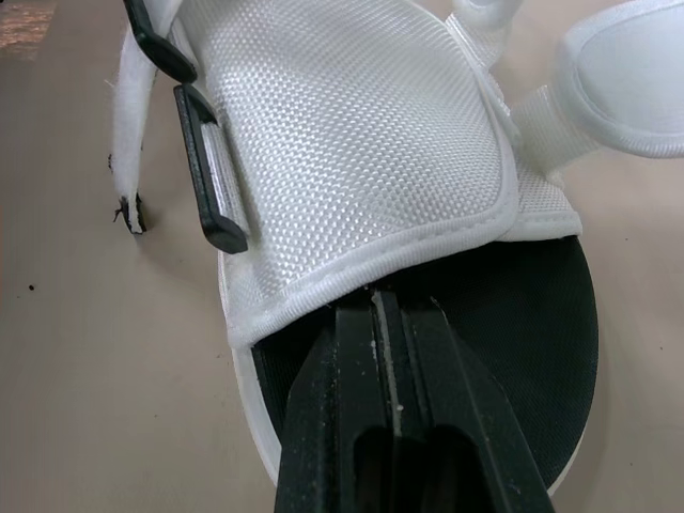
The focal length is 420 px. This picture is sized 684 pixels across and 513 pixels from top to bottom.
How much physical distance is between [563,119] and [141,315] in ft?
0.411

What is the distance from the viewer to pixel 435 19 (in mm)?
137

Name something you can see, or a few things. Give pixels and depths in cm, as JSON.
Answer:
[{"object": "sandal", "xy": [363, 127], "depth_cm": 9.4}]

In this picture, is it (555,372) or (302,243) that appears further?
(555,372)

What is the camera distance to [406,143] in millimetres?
96

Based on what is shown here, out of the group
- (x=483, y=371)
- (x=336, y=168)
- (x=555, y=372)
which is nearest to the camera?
(x=483, y=371)

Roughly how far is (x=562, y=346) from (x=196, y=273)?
103 mm

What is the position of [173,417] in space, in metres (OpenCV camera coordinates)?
(-0.040, 0.038, 0.099)

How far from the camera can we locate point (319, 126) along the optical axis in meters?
0.092

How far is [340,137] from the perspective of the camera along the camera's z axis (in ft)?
0.300

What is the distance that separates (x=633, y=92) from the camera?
0.334 ft

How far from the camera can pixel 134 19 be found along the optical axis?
84 millimetres

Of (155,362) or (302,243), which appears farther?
(155,362)

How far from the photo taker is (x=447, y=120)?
0.111 m

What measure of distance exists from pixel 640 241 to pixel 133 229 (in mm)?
176

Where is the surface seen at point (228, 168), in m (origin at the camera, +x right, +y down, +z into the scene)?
(-0.024, -0.019, 0.088)

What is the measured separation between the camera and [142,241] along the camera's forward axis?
12.3cm

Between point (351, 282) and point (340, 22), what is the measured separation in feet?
0.241
